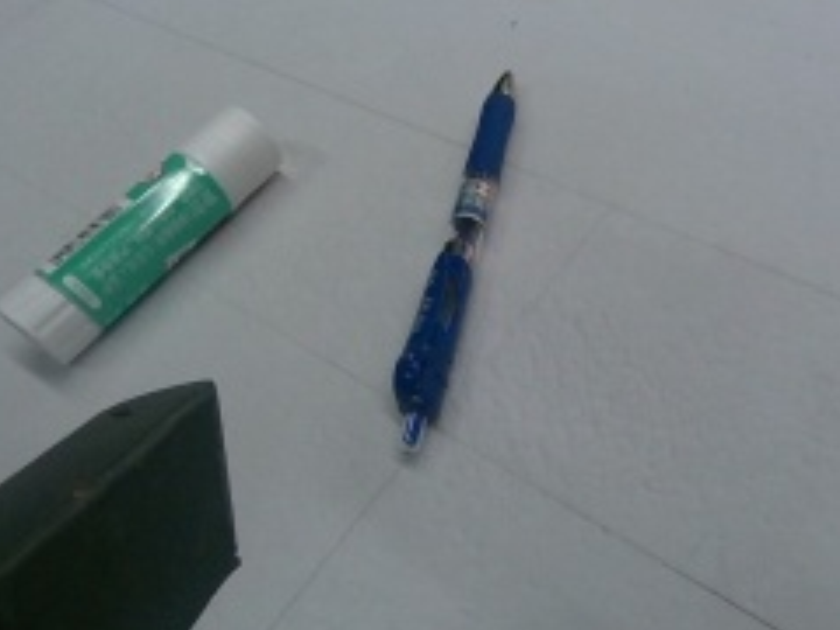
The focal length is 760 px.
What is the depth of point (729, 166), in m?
0.249
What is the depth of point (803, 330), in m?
0.212
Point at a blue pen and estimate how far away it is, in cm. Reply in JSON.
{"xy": [425, 365], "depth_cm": 20.3}
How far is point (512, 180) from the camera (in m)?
0.255
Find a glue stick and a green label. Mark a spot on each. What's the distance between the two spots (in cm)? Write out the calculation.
Glue stick: pixel (68, 299), depth ≈ 21.9 cm
Green label: pixel (141, 236), depth ≈ 23.0 cm
Difference in the image plane ≈ 2.5 cm
Depth difference = 23.0 − 21.9 = 1.1 cm
Distance = √(difference in the image plane² + depth difference²) = √(2.5² + 1.1²) = 2.7 cm
